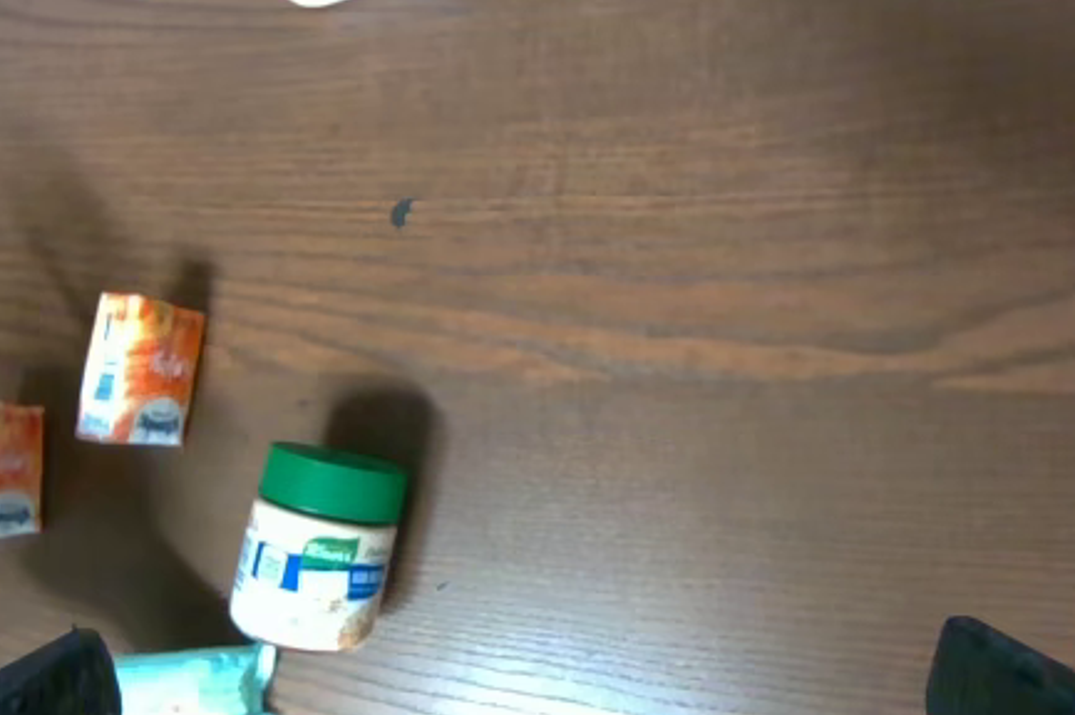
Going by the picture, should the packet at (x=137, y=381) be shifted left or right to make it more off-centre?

Left.

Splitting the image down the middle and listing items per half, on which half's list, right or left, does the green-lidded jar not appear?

Right.

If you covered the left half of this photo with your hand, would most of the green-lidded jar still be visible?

No.

